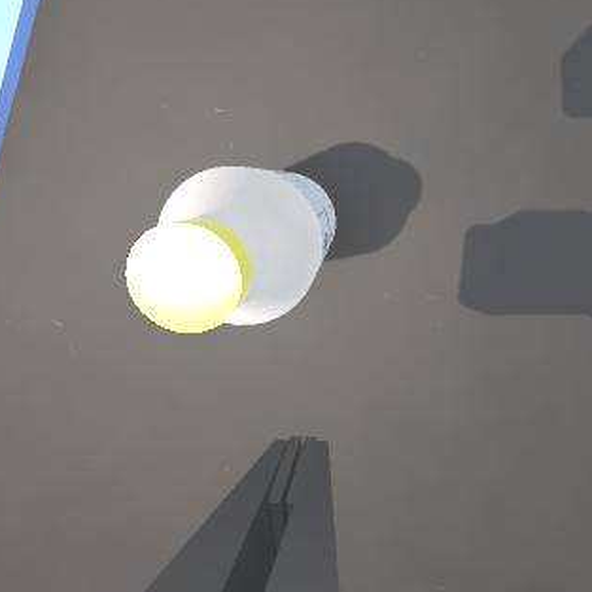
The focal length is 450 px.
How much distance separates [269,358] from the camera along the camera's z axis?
0.331 meters

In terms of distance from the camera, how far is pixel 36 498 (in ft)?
1.268

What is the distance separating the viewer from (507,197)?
278 mm

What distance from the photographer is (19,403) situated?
0.367 metres

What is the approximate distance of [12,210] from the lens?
331mm

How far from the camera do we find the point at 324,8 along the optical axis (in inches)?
10.65
